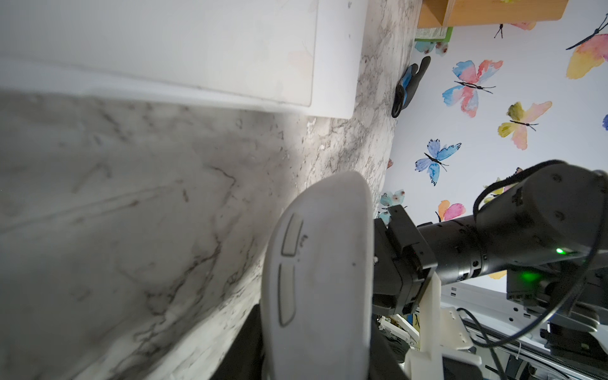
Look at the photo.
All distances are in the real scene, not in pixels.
Going straight from point [317, 157] to point [174, 211] covers 115 millimetres.
The z-distance from the camera to point [174, 211] is 70 millimetres.
A straight line from point [530, 361] to point [414, 82] would be 889 millimetres long.
Depth-wise, of point [376, 82] and point [421, 359], the nearer is point [421, 359].
